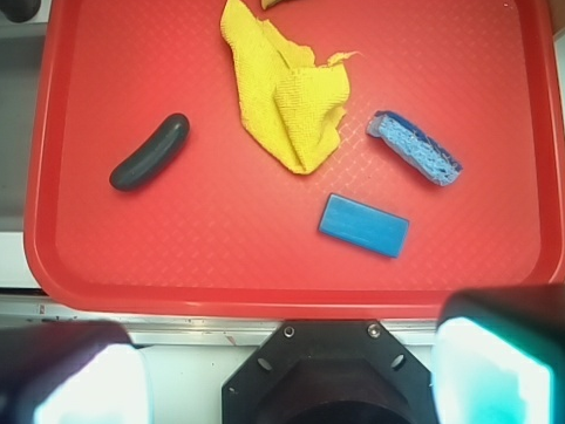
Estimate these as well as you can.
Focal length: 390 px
[request] What distance separates the spot at (61,84) from the camera?
[reply] I'd say 12.0 in.
[request] The spot at (96,47) is how far from the spot at (274,325)?
[reply] I get 10.4 in.
[request] What is the depth value of the spot at (533,258)?
[reply] Close to 11.7 in.
[request] How far is the spot at (79,62) from me, looking through this camera?
[reply] About 12.2 in.
[request] Tell me the distance between the camera and the spot at (274,325).
[reply] The camera is 11.0 in from the spot at (274,325).
[request] What's the camera's distance to the spot at (96,47)?
[reply] It's about 12.3 in away.
[request] Find out if the spot at (206,69) is farther than 8 in from the camera
True or false?
[reply] true
